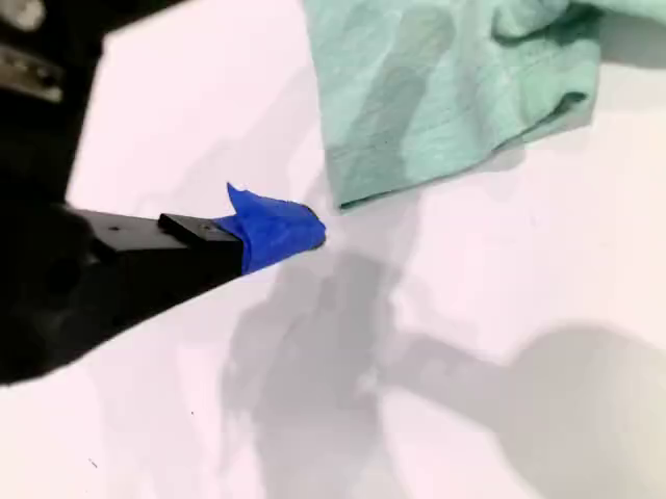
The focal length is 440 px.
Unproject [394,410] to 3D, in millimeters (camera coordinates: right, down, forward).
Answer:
(11, 54, 130)

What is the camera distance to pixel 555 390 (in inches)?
4.08

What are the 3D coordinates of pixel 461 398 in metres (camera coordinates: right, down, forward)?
(0.027, 0.045, 0.118)

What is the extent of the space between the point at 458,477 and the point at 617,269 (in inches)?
2.71

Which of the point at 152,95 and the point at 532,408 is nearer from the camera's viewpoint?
the point at 532,408

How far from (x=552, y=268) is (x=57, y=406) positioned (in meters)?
0.30

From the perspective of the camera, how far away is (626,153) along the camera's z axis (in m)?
0.10

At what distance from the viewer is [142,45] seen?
0.27 meters

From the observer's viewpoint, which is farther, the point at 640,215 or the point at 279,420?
the point at 279,420

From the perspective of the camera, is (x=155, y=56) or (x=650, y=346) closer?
(x=650, y=346)

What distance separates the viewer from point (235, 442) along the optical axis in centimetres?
17.2

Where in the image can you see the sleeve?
[447, 115]

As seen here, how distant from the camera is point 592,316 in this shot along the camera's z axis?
3.98 inches

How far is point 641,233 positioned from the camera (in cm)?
9.8

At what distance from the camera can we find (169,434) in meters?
0.20

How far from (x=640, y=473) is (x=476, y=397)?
36 mm

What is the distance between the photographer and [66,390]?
271mm
